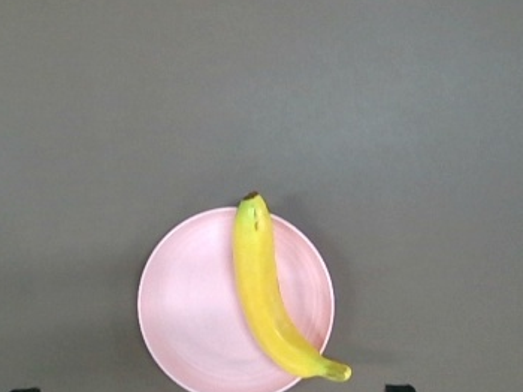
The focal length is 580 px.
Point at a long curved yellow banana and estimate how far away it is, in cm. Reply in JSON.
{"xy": [272, 326], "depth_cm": 55.2}
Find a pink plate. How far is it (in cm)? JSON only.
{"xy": [196, 334], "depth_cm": 59.1}
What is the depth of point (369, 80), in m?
0.589
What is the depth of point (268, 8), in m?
0.591
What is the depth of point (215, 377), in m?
0.585
